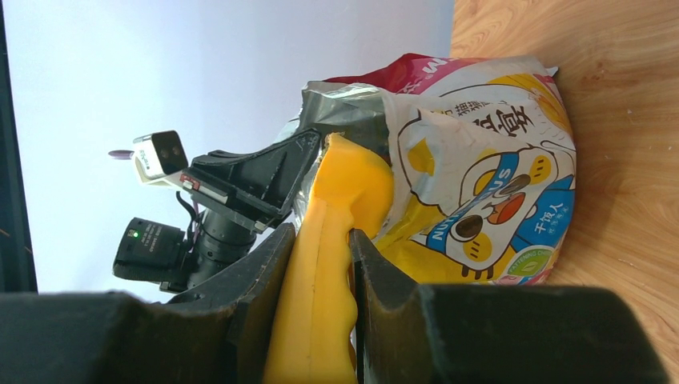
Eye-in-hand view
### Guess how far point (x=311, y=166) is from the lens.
31.3 cm

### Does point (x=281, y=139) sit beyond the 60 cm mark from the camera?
no

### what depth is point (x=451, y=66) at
31.9 cm

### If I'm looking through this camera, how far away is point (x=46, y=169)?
77.6 cm

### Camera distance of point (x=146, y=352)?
4.1 cm

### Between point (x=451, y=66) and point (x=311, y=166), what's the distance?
16.1 cm

